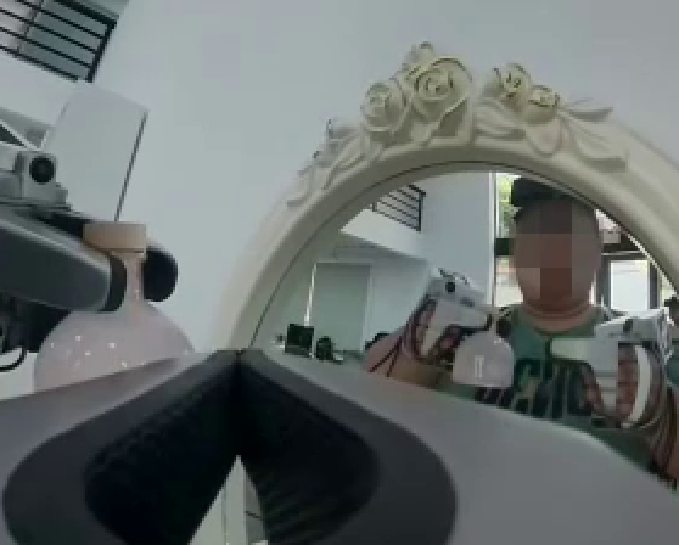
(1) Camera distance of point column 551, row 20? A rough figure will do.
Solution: It's about 24 centimeters away.
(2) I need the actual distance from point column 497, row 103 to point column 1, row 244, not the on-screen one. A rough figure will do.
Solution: 32 centimeters
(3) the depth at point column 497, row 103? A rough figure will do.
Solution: Close to 25 centimeters.
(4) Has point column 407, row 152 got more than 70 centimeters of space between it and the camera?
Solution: nope
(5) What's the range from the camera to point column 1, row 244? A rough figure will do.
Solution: 12 centimeters from the camera.
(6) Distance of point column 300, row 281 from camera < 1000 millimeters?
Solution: yep
